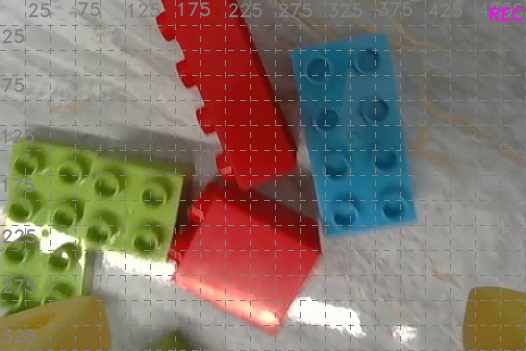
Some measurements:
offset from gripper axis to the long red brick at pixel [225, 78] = left by 0.7 inches / up by 0.7 inches
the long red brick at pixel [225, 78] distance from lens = 6.1 inches
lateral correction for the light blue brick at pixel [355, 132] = right
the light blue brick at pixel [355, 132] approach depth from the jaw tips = 3.2 inches
